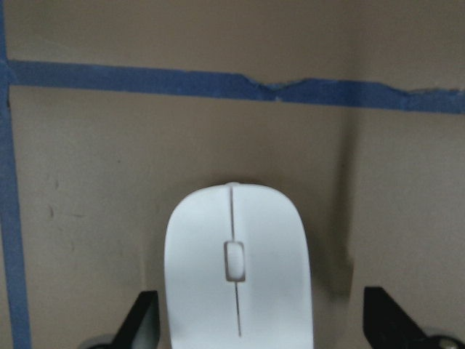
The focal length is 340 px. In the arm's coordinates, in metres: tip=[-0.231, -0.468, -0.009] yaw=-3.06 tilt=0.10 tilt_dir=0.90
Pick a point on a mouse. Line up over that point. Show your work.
Mouse: at (237, 286)
Going straight down, the gripper lands at: (259, 298)
Gap right in the image ≈ -0.008 m
Gap up in the image ≈ 0.020 m
Image right, in the arm's axes = (cos(yaw), sin(yaw)) = (cos(-3.06), sin(-3.06)) = (-0.997, -0.082)
Image up, in the arm's axes = (-sin(yaw), cos(yaw)) = (0.082, -0.997)
Move = gap right × image right + gap up × image up = -0.008 × (-0.997, -0.082) + 0.020 × (0.082, -0.997) = (0.010, -0.019) m
New position = tip + move = (-0.231, -0.468) + (0.010, -0.019) = (-0.221, -0.487) m
Length of the move = √(0.010² + (-0.019)²) = 0.021 m
Lined up to begin with (within 0.02 m)? 0.021 ≥ 0.02, so no
